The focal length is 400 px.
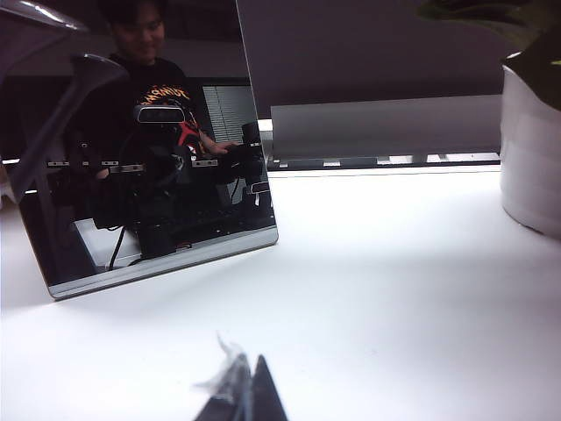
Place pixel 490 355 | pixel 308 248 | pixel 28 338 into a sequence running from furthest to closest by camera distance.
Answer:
1. pixel 308 248
2. pixel 28 338
3. pixel 490 355

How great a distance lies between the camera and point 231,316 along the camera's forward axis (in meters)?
0.29

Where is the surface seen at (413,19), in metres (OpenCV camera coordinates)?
(0.151, -0.231, 0.483)

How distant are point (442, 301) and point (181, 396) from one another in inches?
7.50

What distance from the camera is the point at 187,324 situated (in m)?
0.29

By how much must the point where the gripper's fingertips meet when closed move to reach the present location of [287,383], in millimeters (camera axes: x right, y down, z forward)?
(9, 67, 148)

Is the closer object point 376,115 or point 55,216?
point 55,216

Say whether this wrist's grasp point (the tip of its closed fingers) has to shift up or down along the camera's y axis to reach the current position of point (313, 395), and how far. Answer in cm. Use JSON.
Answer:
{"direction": "down", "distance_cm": 7.0}

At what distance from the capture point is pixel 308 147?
558mm

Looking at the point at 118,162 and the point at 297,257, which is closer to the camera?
the point at 118,162

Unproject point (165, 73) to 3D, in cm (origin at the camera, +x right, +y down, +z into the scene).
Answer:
(-9.3, -10.5, 30.3)

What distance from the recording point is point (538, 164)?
1.063 feet

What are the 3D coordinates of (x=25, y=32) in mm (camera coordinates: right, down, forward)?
(-175, -119, 265)

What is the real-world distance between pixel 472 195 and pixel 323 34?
266 millimetres

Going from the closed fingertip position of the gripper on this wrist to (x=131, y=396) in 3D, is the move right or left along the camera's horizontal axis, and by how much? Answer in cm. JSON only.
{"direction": "left", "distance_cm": 8.5}

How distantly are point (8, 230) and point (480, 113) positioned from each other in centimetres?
57.5

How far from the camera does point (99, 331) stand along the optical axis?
0.952ft

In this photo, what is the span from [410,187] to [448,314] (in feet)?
0.63

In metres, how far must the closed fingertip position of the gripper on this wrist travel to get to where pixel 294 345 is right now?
0.18

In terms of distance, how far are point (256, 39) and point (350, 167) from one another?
0.20 meters

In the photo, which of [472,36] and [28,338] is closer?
[28,338]

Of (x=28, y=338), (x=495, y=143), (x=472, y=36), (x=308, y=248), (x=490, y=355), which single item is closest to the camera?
(x=490, y=355)

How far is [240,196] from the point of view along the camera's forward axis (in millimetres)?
348

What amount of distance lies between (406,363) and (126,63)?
0.28m

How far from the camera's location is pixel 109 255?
0.32 metres

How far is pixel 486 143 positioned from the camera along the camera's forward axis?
53.2 centimetres

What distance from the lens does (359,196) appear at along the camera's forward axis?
0.44 m
